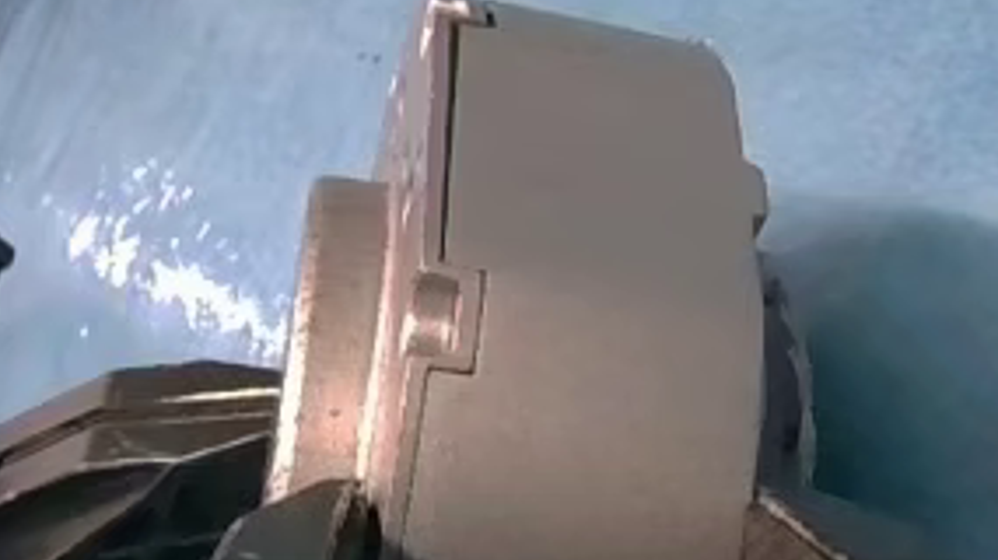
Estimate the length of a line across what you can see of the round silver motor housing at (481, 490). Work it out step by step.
True span: about 3.6 cm
Edge pixels: (275, 473), (739, 513)
Apparent span = sqrt((739 - 275)^2 + (513 - 473)^2) = 466 px
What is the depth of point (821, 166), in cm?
17.7
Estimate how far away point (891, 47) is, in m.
0.176
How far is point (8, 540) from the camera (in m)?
0.184
